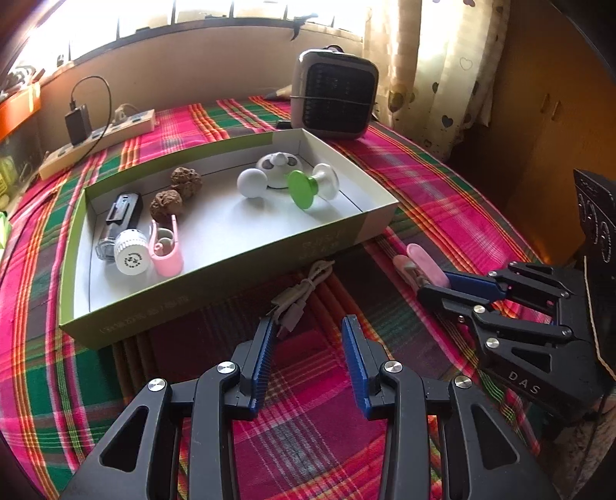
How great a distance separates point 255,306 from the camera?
0.140m

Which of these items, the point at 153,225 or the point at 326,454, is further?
the point at 153,225

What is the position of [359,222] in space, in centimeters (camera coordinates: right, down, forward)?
(3.5, -2.6, 15.7)

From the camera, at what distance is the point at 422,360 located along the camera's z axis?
13.1cm

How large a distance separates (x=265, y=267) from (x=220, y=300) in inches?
1.41

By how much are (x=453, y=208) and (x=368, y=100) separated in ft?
0.604

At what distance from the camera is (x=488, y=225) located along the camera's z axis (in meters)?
0.249

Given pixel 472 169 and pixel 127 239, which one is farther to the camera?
pixel 472 169

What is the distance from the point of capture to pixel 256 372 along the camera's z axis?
7.7cm

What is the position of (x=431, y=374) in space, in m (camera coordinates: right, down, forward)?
(0.080, 0.072, 0.125)

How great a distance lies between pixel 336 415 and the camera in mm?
106

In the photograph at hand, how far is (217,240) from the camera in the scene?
165 millimetres

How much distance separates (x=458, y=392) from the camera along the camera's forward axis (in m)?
0.058

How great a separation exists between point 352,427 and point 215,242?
5.88 inches

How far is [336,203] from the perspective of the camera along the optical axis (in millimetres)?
210

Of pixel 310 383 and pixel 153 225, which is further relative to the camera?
pixel 153 225

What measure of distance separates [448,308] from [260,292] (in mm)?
118
